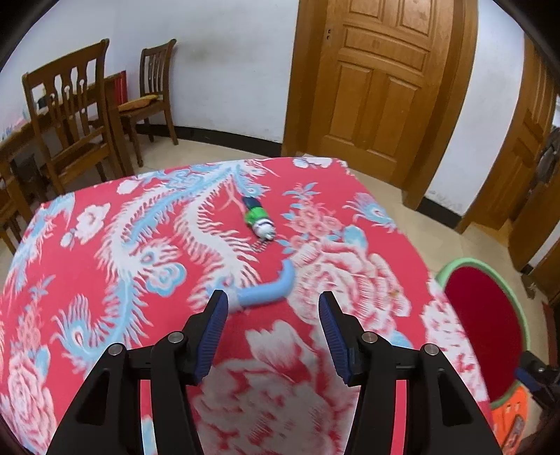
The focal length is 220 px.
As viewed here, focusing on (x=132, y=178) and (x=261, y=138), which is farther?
(x=261, y=138)

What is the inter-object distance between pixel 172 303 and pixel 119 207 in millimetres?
167

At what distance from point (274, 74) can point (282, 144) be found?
0.487 meters

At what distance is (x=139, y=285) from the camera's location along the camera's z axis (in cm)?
16.1

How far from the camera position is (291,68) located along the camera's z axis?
0.945 m

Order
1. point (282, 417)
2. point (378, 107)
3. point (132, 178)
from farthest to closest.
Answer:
point (378, 107) → point (132, 178) → point (282, 417)

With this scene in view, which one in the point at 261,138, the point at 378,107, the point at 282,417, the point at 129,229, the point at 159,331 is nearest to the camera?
the point at 282,417

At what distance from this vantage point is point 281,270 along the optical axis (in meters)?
0.183

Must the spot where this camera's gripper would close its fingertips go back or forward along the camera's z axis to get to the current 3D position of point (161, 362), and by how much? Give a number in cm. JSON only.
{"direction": "back", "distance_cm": 7.1}

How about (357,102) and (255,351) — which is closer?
(255,351)

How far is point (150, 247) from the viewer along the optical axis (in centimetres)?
18.8

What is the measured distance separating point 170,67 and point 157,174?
1665mm

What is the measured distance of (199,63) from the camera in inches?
42.61

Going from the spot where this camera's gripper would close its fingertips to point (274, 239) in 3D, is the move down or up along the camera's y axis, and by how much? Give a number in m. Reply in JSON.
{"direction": "up", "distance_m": 0.034}

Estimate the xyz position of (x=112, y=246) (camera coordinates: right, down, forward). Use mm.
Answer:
(-175, 7, 184)

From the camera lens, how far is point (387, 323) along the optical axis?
15.6 cm

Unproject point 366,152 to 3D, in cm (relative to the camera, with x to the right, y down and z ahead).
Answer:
(63.0, -60.2, 130.6)

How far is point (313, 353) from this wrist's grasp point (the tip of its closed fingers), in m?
0.056

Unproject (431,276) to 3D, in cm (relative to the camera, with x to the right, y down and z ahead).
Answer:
(17.3, 4.1, 19.2)

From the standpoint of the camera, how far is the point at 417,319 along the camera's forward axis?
6.25 inches

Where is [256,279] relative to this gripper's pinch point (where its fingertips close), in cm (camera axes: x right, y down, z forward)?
(-1.5, -0.2, 4.8)

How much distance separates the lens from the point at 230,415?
10.4 centimetres

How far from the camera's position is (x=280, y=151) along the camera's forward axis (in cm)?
139.1

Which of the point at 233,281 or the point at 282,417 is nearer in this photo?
the point at 282,417

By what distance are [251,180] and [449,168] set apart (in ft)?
4.212

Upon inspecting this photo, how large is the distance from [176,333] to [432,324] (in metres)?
0.210

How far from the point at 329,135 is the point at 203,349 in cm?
155.0
